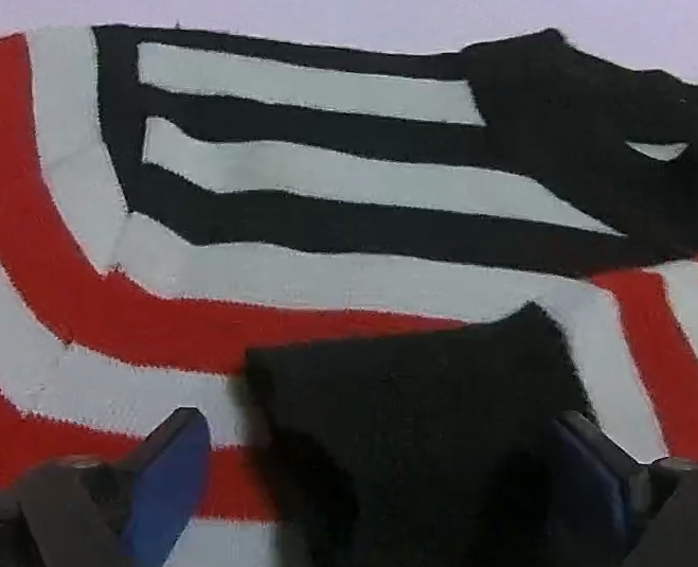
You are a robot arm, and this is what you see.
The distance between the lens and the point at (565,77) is 27cm.
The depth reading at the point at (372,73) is 26cm.
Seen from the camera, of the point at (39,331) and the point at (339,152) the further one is the point at (339,152).
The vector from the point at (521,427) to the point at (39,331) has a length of 11cm.
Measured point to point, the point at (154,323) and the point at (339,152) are 8cm apart.
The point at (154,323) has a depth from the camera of 18cm.
